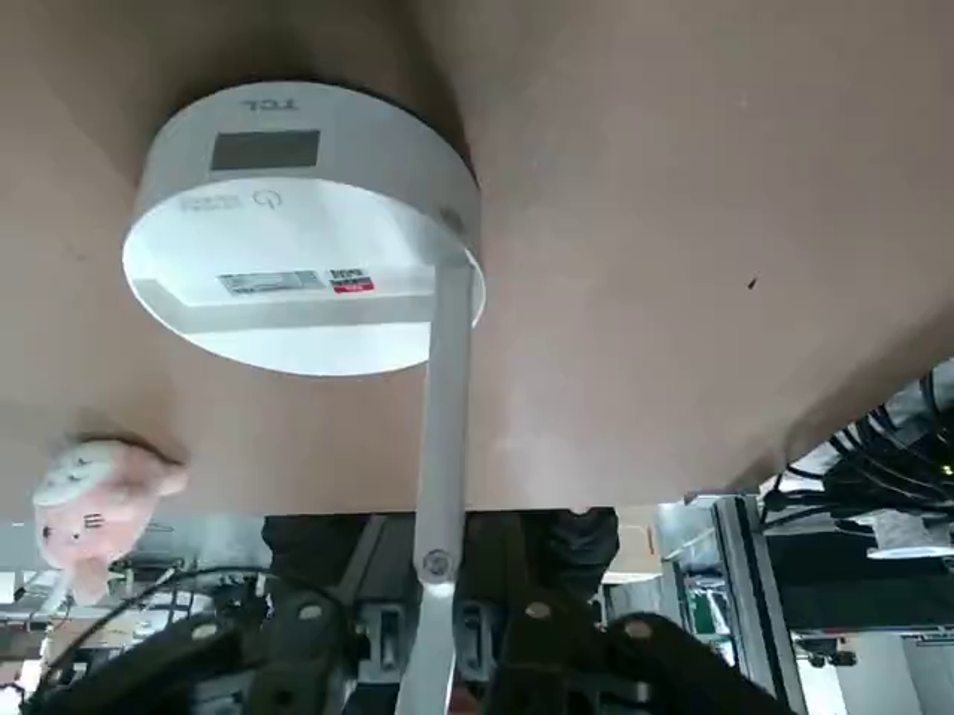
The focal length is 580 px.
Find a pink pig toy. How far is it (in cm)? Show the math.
Position in the image: (97, 498)
Edges: (47, 473), (137, 540)
Size in pixels = √((137 − 47)² + (540 − 473)²) = 112 px
Actual size ≈ 7.7 cm
Depth = focal length × actual size / size in pixels = 580 × 7.7 / 112 = 39.9 cm
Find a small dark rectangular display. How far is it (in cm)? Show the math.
Position in the image: (246, 149)
Edges: (213, 152), (317, 148)
Size in pixels = √((317 − 213)² + (152 − 148)²) = 104 px
Actual size ≈ 2.8 cm
Depth = focal length × actual size / size in pixels = 580 × 2.8 / 104 = 15.6 cm
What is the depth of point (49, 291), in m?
0.252
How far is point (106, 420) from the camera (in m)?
0.391
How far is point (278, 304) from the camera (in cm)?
21.4
